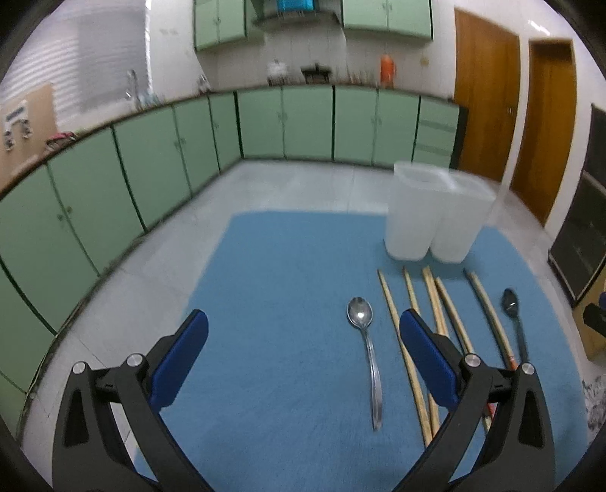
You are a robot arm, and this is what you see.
Of the metal spoon at [360, 312] and the spot at [283, 262], the camera is farther from the spot at [283, 262].
The spot at [338, 191] and the spot at [296, 269] differ in depth, and the closer of them is the spot at [296, 269].
Seen from the camera, the spot at [504, 260] lies at a depth of 30.3 centimetres.
Looking through the camera, the spot at [265, 438] is about 14.6 centimetres away.
Of the two, the spot at [163, 369] and the spot at [273, 131], the farther is the spot at [273, 131].
